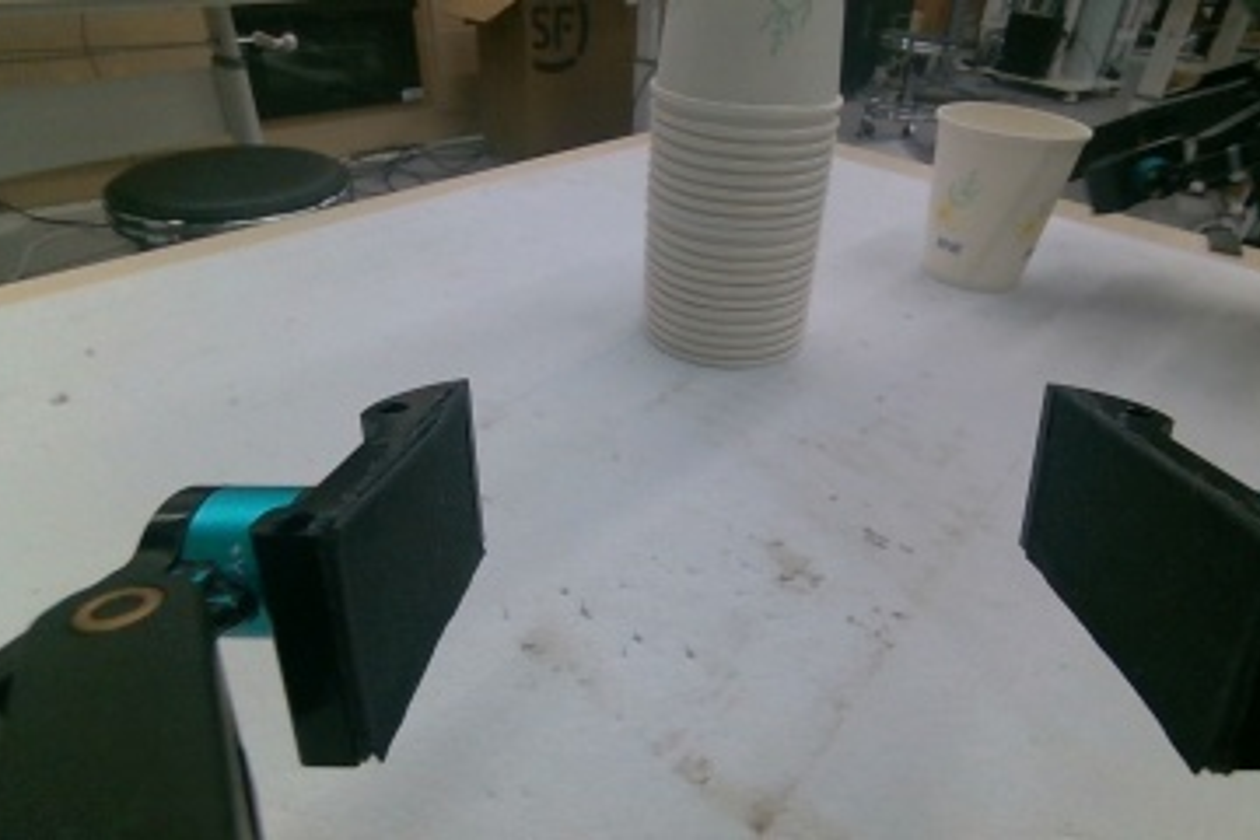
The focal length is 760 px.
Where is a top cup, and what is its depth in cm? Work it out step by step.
Location: (750, 50)
Edges: (663, 52), (838, 52)
Apparent span = 838 - 663 = 175 px
True span: about 6.1 cm
Distance from the camera = focal length * true span / apparent span = 760 * 6.1 / 175 = 26.5 cm
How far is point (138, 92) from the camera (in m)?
1.541
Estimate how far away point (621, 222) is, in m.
0.447
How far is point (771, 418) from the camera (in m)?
0.286
